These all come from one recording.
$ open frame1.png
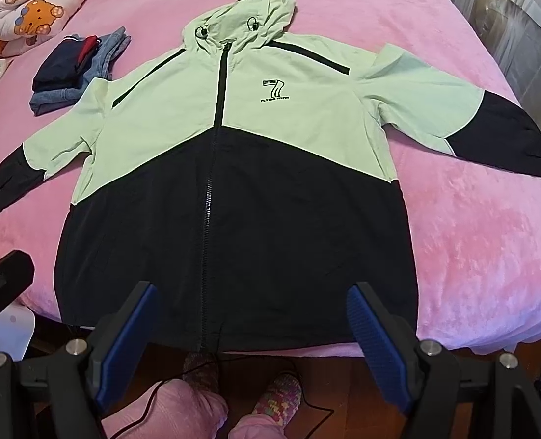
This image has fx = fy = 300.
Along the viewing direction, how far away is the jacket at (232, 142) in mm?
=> 462 millimetres.
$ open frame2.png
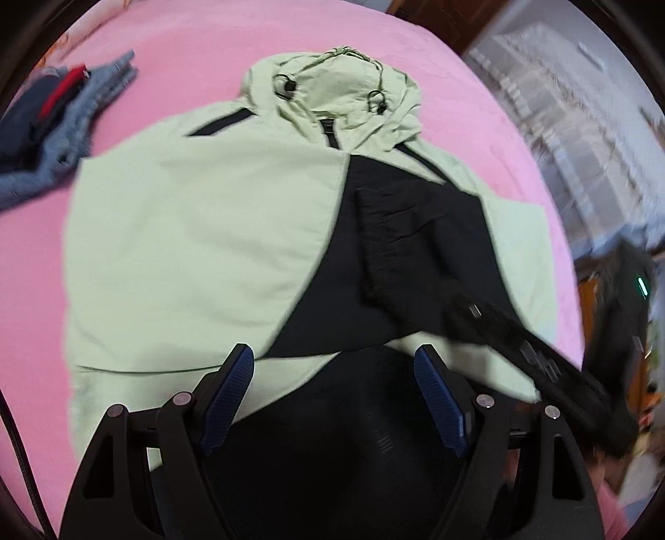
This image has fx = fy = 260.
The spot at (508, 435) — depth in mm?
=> 54 millimetres.
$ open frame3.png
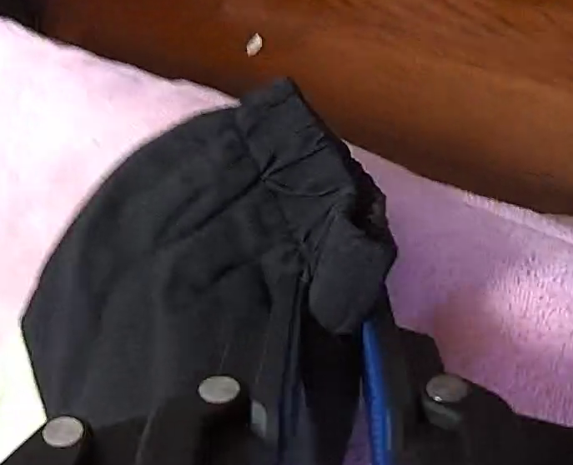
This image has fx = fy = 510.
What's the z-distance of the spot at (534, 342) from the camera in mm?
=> 129 millimetres.
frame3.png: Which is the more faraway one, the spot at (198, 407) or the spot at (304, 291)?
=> The spot at (304, 291).
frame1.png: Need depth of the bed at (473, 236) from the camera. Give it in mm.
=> 363 millimetres.
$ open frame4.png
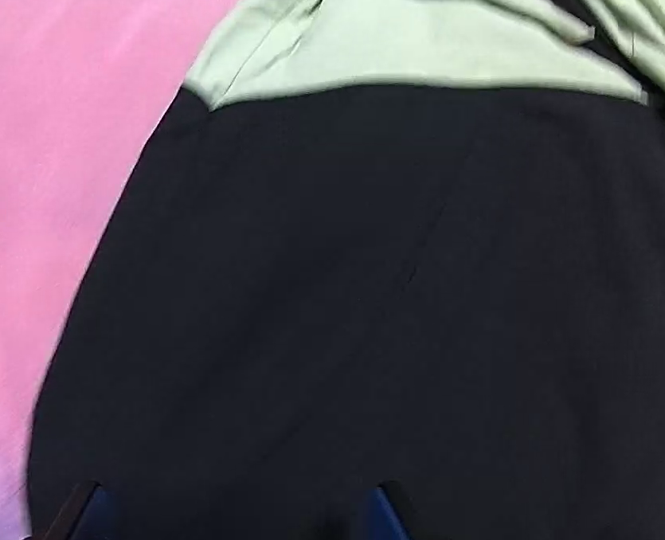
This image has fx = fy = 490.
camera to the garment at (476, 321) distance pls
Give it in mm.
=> 171 millimetres.
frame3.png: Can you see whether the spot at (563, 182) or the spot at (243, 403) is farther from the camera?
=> The spot at (563, 182).
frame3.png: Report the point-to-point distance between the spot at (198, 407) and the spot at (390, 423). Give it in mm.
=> 32 millimetres.
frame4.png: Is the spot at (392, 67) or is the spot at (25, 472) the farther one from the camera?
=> The spot at (392, 67).
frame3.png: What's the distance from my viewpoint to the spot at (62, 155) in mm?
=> 264 millimetres.
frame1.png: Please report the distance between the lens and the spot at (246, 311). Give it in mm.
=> 367 millimetres.
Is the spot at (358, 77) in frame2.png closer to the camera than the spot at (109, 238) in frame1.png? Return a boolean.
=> True
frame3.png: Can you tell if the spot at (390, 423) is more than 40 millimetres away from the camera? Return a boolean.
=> True
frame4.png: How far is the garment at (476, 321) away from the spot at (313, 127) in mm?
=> 98 millimetres.
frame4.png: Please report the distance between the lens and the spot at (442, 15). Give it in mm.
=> 229 millimetres.
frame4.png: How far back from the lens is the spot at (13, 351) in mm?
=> 153 millimetres.
